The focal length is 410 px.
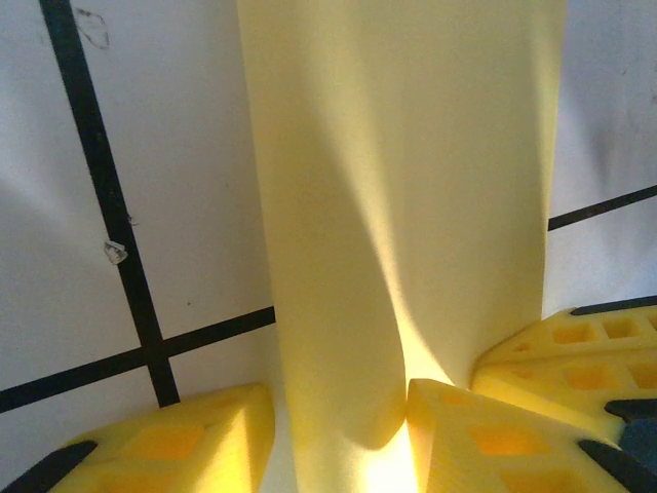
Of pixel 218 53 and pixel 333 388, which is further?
pixel 333 388

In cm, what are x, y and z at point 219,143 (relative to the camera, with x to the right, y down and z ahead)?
(-2.0, -1.9, 7.4)

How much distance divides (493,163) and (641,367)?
0.061m

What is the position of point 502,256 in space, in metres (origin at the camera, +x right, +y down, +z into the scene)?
(0.050, 0.002, 0.114)

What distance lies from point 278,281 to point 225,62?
4.3cm

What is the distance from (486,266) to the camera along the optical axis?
11.2 cm

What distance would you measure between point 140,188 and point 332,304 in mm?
45

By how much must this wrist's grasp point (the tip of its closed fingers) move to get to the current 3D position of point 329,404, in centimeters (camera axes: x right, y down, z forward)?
(-0.1, 0.2, 0.2)

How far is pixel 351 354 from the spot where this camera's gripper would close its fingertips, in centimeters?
1.0

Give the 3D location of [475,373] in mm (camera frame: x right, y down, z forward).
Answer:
(44, 37, 119)

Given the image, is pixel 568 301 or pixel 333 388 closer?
pixel 333 388

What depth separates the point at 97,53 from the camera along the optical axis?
0.207 feet

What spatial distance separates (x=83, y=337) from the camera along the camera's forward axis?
0.072m

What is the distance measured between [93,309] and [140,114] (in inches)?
1.37

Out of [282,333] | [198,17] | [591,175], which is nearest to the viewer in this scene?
[198,17]

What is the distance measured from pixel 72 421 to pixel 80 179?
44 mm

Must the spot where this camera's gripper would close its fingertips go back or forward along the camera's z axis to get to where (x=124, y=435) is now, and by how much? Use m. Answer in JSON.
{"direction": "back", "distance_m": 0.027}

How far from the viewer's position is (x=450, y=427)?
0.068 m

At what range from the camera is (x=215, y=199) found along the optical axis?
3.00 inches

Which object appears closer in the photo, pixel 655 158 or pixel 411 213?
pixel 411 213

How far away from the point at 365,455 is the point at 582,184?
0.338 feet

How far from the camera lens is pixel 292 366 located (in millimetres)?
91

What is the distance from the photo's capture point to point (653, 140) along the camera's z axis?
0.450ft

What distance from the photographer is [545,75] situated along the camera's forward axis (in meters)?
0.106

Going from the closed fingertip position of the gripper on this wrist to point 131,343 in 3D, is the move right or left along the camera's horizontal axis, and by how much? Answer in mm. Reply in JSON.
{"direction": "left", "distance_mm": 38}

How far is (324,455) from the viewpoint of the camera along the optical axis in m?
0.099

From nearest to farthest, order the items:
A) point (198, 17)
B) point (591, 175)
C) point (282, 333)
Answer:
point (198, 17), point (282, 333), point (591, 175)
